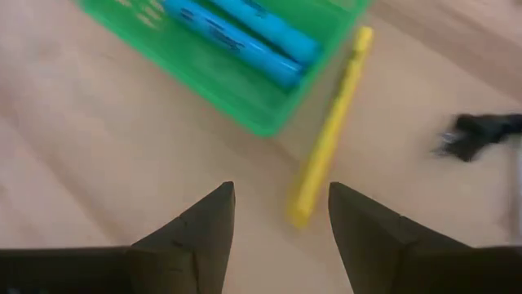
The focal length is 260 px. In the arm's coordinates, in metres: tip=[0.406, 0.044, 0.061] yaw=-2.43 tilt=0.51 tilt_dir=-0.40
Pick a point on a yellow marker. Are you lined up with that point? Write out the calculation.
Yellow marker: pixel (314, 171)
Spot straight below the gripper: (299, 186)
Offset right in the image ≈ 0.011 m
Offset up in the image ≈ 0.011 m
Image right, in the arm's axes = (cos(yaw), sin(yaw)) = (cos(-2.43), sin(-2.43)) = (-0.757, -0.653)
Image up, in the arm's axes = (-sin(yaw), cos(yaw)) = (0.653, -0.757)
Move = offset right * image right + offset up * image up = 0.011 * (-0.757, -0.653) + 0.011 * (0.653, -0.757) = (-0.001, -0.016) m
New position = tip + move = (0.406, 0.044) + (-0.001, -0.016) = (0.405, 0.028) m
Distance to move = sqrt((-0.001)^2 + (-0.016)^2) = 0.016 m
Lined up (within 0.02 m)? 0.016 < 0.02, so yes
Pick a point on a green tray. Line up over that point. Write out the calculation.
Green tray: pixel (243, 94)
Spot straight below the gripper: (299, 186)
Offset right in the image ≈ -0.039 m
Offset up in the image ≈ 0.067 m
Image right, in the arm's axes = (cos(yaw), sin(yaw)) = (cos(-2.43), sin(-2.43)) = (-0.757, -0.653)
Image up, in the arm's axes = (-sin(yaw), cos(yaw)) = (0.653, -0.757)
Move = offset right * image right + offset up * image up = -0.039 * (-0.757, -0.653) + 0.067 * (0.653, -0.757) = (0.073, -0.025) m
New position = tip + move = (0.406, 0.044) + (0.073, -0.025) = (0.479, 0.019) m
Distance to move = sqrt(0.073^2 + (-0.025)^2) = 0.077 m
Already lined up (within 0.02 m)? 0.077 >= 0.02, so no
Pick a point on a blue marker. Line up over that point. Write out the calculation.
Blue marker: pixel (227, 36)
Spot straight below the gripper: (299, 186)
Offset right in the image ≈ -0.044 m
Offset up in the image ≈ 0.100 m
Image right, in the arm's axes = (cos(yaw), sin(yaw)) = (cos(-2.43), sin(-2.43)) = (-0.757, -0.653)
Image up, in the arm's axes = (-sin(yaw), cos(yaw)) = (0.653, -0.757)
Move = offset right * image right + offset up * image up = -0.044 * (-0.757, -0.653) + 0.100 * (0.653, -0.757) = (0.099, -0.047) m
New position = tip + move = (0.406, 0.044) + (0.099, -0.047) = (0.505, -0.003) m
Distance to move = sqrt(0.099^2 + (-0.047)^2) = 0.110 m
Already lined up (within 0.02 m)? 0.110 >= 0.02, so no
